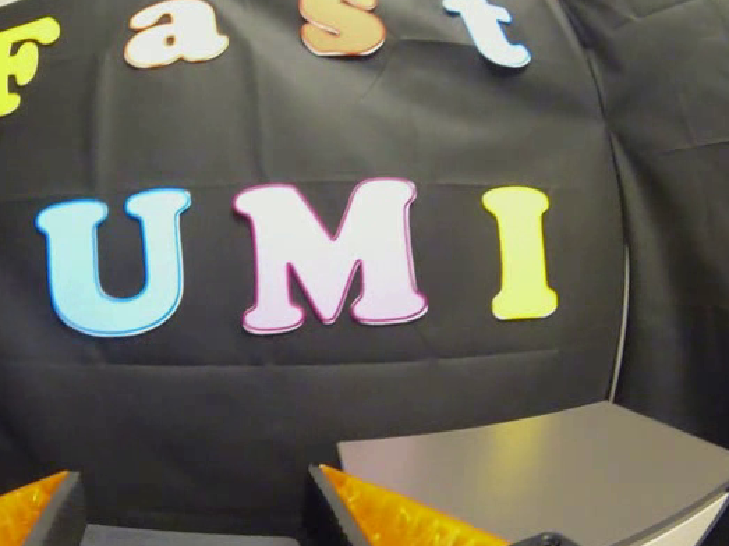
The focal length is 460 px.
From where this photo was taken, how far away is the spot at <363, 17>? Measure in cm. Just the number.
42.3
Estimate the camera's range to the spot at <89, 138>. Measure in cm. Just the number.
36.0
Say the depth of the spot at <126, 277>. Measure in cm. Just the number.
35.4
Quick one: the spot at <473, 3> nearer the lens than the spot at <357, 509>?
no
